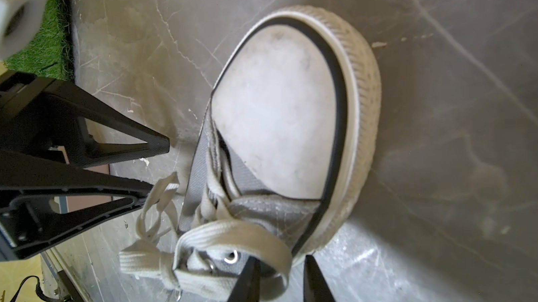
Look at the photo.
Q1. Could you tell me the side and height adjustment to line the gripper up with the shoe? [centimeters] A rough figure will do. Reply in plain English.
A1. Correction is 0 centimetres to the right and 5 centimetres up.

